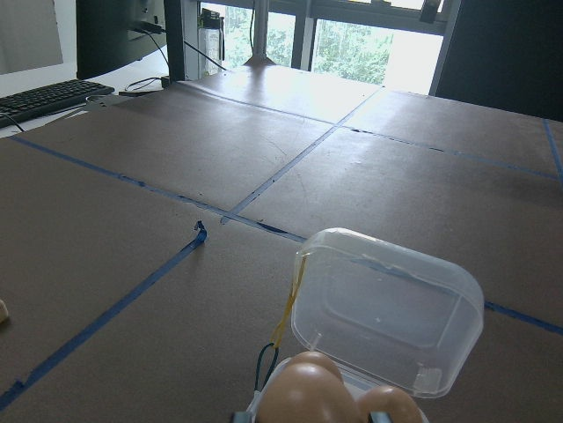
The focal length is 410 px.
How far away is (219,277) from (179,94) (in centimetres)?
61.6

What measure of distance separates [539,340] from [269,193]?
1.111 feet

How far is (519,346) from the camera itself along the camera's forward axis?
1.159 feet

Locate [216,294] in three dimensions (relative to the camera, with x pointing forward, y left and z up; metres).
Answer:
(0.372, 0.059, -0.073)

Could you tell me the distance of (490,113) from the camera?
1.00 m

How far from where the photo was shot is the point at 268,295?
378 millimetres

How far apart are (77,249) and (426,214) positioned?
41.6 centimetres

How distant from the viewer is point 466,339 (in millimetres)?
221

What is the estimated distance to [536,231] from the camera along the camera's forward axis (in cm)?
52.7

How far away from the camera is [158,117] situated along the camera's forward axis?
0.76 m

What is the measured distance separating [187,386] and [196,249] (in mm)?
163

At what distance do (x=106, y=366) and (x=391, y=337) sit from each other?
204 mm

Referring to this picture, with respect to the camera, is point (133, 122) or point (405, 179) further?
point (133, 122)

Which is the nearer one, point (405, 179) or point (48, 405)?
point (48, 405)

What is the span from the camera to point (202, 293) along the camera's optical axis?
0.37m

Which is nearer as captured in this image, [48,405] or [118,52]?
[48,405]

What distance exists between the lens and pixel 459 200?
58.4 cm

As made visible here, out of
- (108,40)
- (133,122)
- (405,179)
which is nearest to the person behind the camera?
(405,179)

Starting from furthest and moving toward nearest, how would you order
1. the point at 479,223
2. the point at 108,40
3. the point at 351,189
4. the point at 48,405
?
1. the point at 108,40
2. the point at 351,189
3. the point at 479,223
4. the point at 48,405

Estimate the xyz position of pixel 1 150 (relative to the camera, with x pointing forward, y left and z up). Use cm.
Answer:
(58.5, 40.3, 9.1)

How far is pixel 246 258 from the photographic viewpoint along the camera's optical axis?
0.42 meters

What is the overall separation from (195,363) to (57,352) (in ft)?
0.34

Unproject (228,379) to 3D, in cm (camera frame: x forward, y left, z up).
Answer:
(29.8, 3.9, -12.0)
